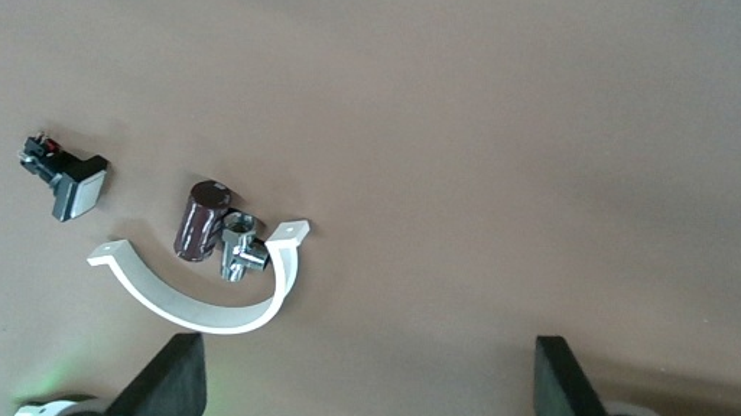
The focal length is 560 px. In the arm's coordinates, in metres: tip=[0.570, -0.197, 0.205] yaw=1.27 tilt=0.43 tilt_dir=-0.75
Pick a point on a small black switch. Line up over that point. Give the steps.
Small black switch: at (68, 185)
Spot straight below the gripper: (453, 101)
Gap right in the picture ≈ -0.280 m
Gap up in the picture ≈ -0.072 m
Picture right, in the arm's axes = (cos(yaw), sin(yaw)) = (cos(1.27), sin(1.27)) = (0.296, 0.955)
Picture up, in the arm's axes = (-sin(yaw), cos(yaw)) = (-0.955, 0.296)
Move = gap right · picture right + gap up · picture up = -0.280 · (0.296, 0.955) + (-0.072) · (-0.955, 0.296) = (-0.014, -0.289) m
New position = tip + move = (0.570, -0.197) + (-0.014, -0.289) = (0.556, -0.486) m
Distance to move = √((-0.014)² + (-0.289)²) = 0.289 m
Already lined up (within 0.02 m)? 0.289 ≥ 0.02, so no
